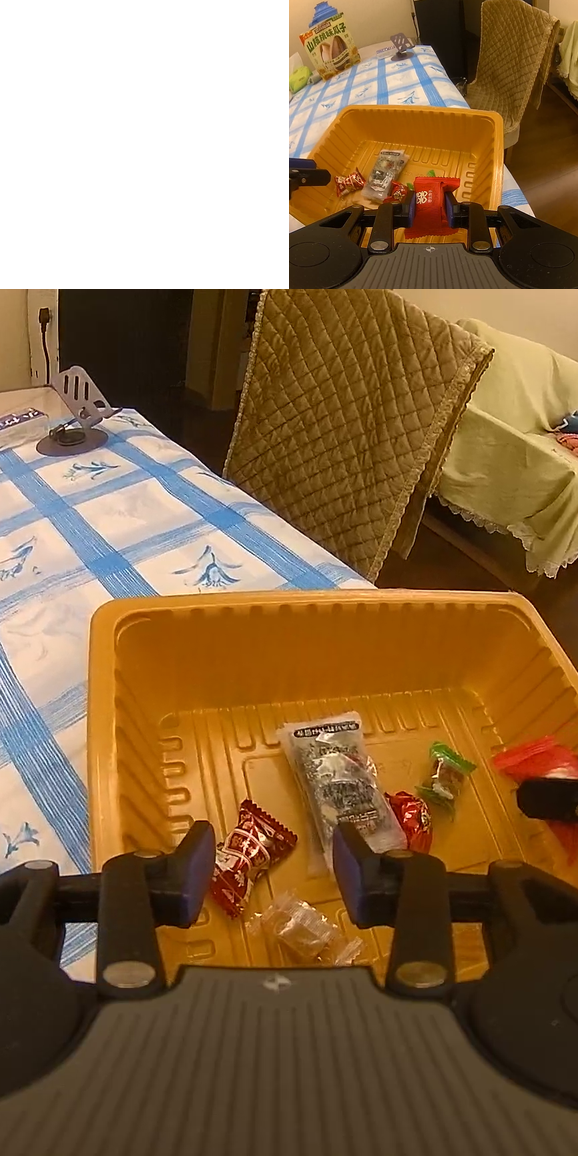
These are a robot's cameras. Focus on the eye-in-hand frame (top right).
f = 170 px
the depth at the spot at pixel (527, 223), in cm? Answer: 7.0 cm, roughly.
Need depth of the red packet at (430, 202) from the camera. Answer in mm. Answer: Estimated at 124 mm.
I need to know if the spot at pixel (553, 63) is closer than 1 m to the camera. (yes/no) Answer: no
